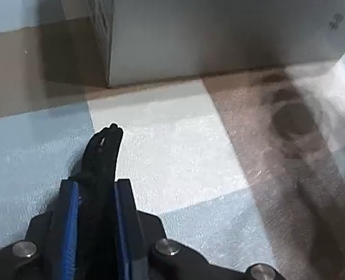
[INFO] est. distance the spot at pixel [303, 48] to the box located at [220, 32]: 7 cm.
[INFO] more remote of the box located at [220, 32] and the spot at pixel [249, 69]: The spot at pixel [249, 69].
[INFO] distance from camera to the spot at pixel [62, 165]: 13 cm.
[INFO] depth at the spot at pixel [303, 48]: 18 cm.
